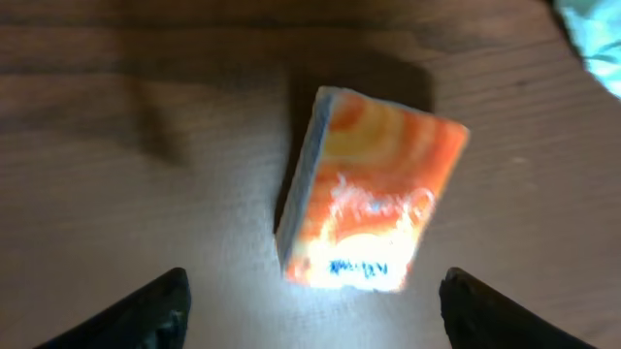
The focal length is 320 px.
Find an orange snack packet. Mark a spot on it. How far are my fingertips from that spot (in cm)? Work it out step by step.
Where the fingertips would meet: at (309, 286), depth ≈ 9.5 cm
Orange snack packet: at (382, 149), depth ≈ 10.0 cm
Ahead = object depth − fingertip depth = 10.0 − 9.5 = 0.5 cm
Right of the fingertips ≈ 2.3 cm
Down from the fingertips ≈ -4.2 cm
Straight-line distance = √(ahead² + right² + down²) = √(0.5² + 2.3² + (-4.2)²) = 4.8 cm
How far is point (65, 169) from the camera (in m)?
0.118
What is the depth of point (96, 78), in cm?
11.0
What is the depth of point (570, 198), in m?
0.161
